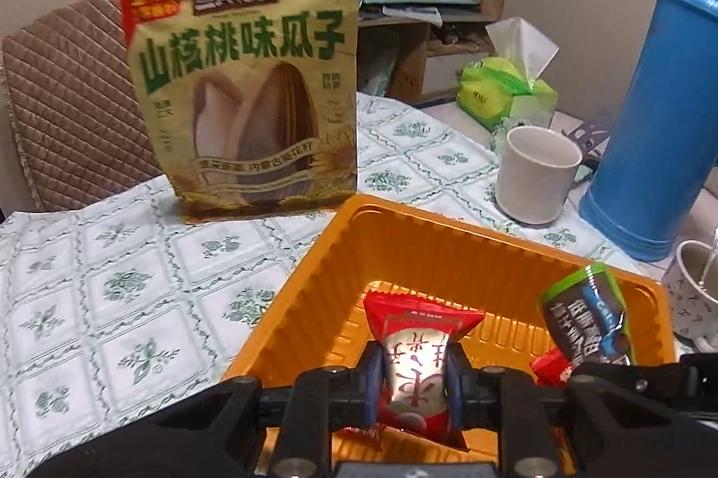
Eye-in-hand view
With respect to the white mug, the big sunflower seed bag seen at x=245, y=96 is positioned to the left in the frame.
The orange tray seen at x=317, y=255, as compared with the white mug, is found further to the left in the image.
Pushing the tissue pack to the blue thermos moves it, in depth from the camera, closer
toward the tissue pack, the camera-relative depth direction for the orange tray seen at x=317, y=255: farther
